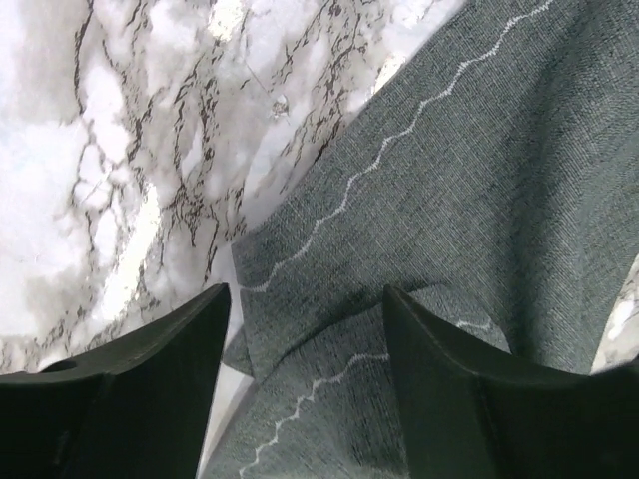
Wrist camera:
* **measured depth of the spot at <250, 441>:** 18.9 cm
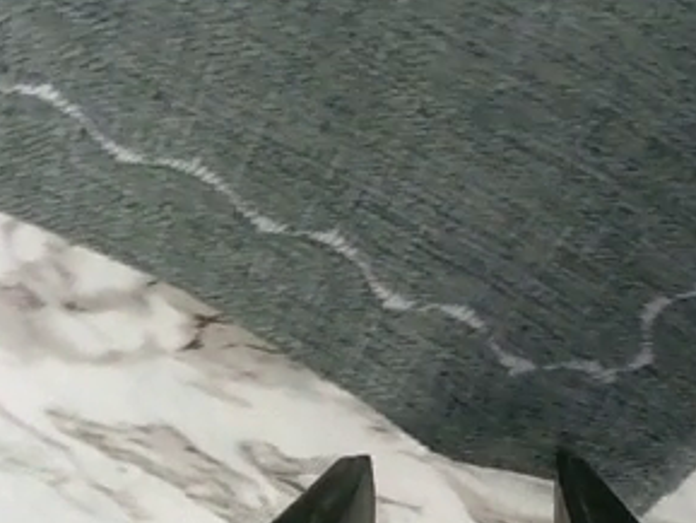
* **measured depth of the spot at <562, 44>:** 11.6 cm
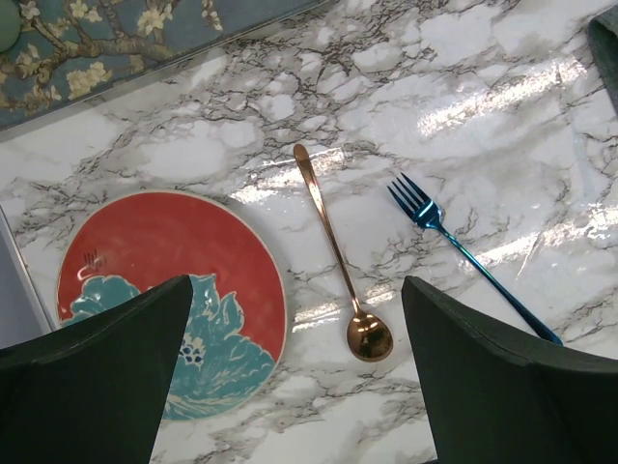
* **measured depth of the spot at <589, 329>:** 33.1 cm
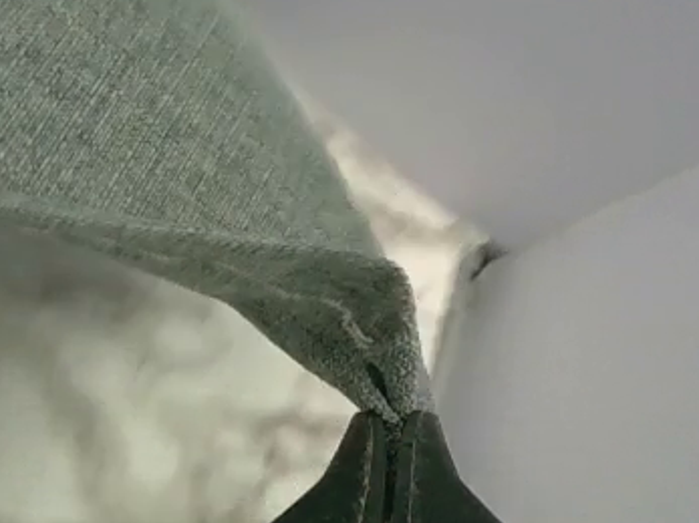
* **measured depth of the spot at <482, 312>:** 65.4 cm
